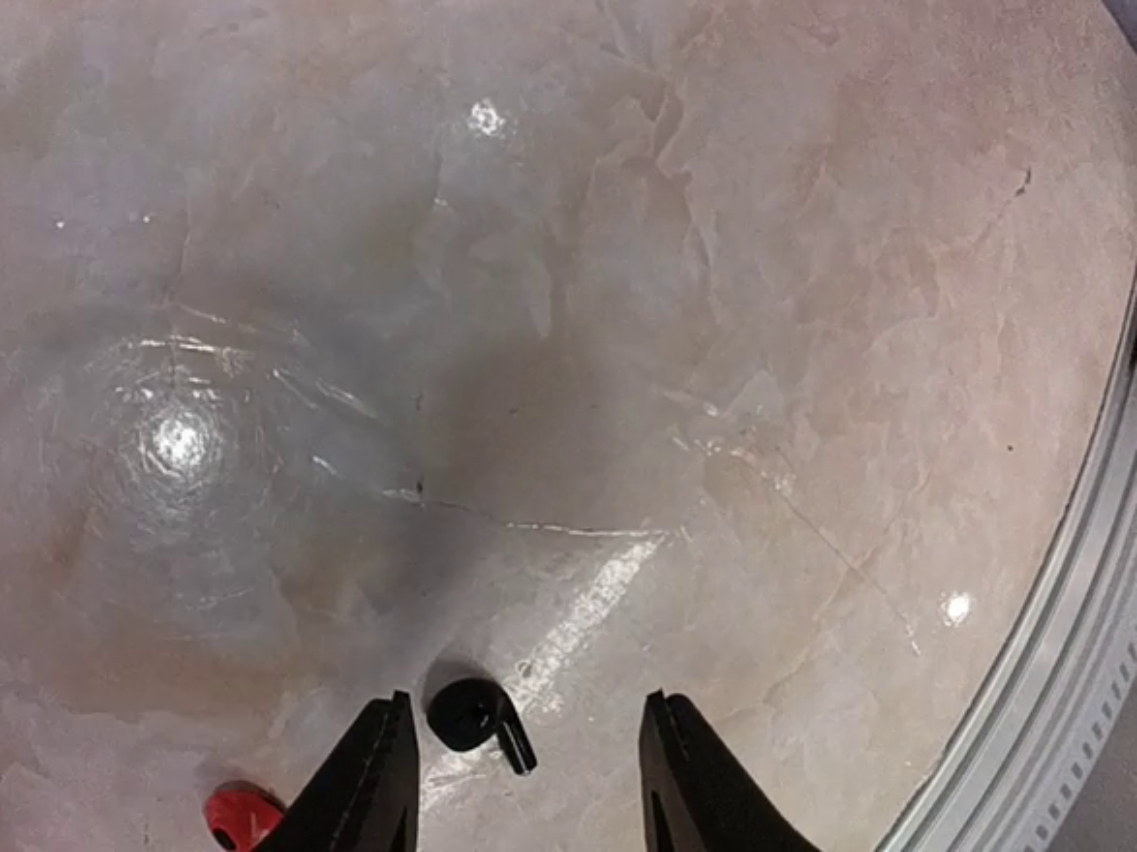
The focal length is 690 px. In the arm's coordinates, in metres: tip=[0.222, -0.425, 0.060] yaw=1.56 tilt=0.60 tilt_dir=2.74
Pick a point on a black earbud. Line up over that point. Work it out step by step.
Black earbud: at (475, 719)
Spot straight below the gripper: (464, 636)
Error right in the image: about 0.000 m
Error up in the image: about -0.018 m
Image right, in the arm's axes = (cos(yaw), sin(yaw)) = (cos(1.56), sin(1.56)) = (0.011, 1.000)
Image up, in the arm's axes = (-sin(yaw), cos(yaw)) = (-1.000, 0.011)
Move = error right * image right + error up * image up = 0.000 * (0.011, 1.000) + (-0.018) * (-1.000, 0.011) = (0.018, 0.000) m
Target = tip + move = (0.222, -0.425) + (0.018, 0.000) = (0.240, -0.425) m
Length of the move = sqrt(0.018^2 + 0.000^2) = 0.018 m
Already lined up (within 0.02 m)? 0.018 < 0.02, so yes
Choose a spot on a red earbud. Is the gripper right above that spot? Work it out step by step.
Red earbud: at (243, 814)
Spot straight below the gripper: (464, 636)
Error right in the image: about -0.053 m
Error up in the image: about -0.037 m
Image right, in the arm's axes = (cos(yaw), sin(yaw)) = (cos(1.56), sin(1.56)) = (0.011, 1.000)
Image up, in the arm's axes = (-sin(yaw), cos(yaw)) = (-1.000, 0.011)
Move = error right * image right + error up * image up = -0.053 * (0.011, 1.000) + (-0.037) * (-1.000, 0.011) = (0.036, -0.053) m
Target = tip + move = (0.222, -0.425) + (0.036, -0.053) = (0.258, -0.478) m
Length of the move = sqrt(0.036^2 + (-0.053)^2) = 0.064 m
Lined up (within 0.02 m)? 0.064 >= 0.02, so no
